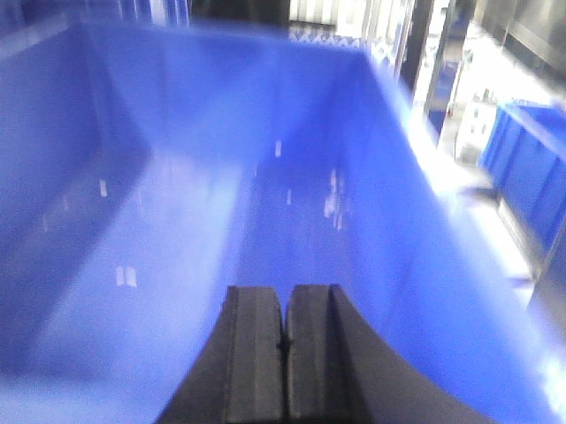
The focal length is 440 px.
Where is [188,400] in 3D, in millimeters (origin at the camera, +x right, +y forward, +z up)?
(-16, 72, -33)

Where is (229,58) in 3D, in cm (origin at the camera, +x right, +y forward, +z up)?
(-6.5, 51.8, 16.5)

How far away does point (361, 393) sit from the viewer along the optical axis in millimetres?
71

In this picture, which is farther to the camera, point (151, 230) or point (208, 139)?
point (208, 139)

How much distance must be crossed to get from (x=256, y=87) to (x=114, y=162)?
201 millimetres

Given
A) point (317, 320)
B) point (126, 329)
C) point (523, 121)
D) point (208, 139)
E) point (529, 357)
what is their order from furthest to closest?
point (523, 121) > point (208, 139) > point (126, 329) > point (529, 357) > point (317, 320)

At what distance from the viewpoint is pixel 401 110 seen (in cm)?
34.5

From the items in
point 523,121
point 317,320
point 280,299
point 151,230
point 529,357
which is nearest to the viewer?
point 317,320

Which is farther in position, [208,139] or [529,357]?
[208,139]

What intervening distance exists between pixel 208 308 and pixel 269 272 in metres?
0.071

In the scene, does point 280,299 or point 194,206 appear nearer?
point 280,299

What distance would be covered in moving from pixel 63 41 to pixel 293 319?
0.479 m

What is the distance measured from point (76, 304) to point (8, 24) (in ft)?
1.050

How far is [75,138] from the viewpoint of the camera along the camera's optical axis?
1.658 ft

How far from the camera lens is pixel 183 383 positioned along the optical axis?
0.076m

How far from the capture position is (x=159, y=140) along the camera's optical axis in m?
0.572

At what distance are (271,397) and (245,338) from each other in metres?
0.015

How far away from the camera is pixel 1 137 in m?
0.380

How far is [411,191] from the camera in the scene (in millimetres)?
282

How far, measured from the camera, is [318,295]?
0.344 ft

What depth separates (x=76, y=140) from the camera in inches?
20.00

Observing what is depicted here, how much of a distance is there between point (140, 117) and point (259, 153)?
0.515 feet

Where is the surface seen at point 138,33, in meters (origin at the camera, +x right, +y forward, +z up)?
(-0.167, 0.505, 0.190)
